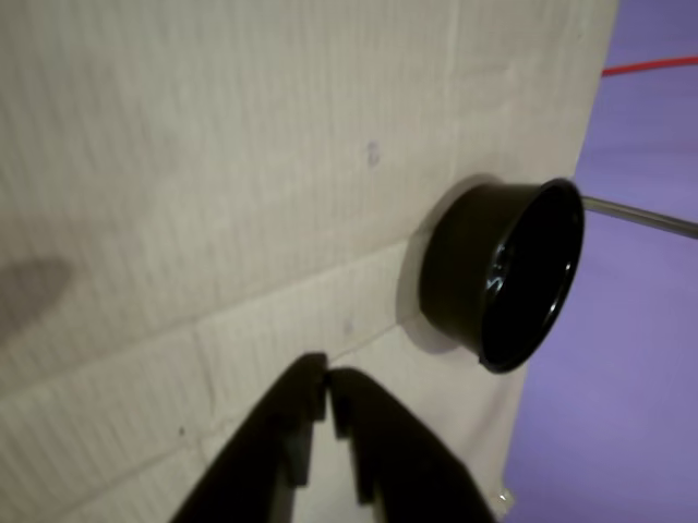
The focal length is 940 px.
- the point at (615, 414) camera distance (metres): 0.86
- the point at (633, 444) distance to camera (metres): 0.85
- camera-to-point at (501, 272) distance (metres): 0.51
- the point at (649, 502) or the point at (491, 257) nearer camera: point at (491, 257)
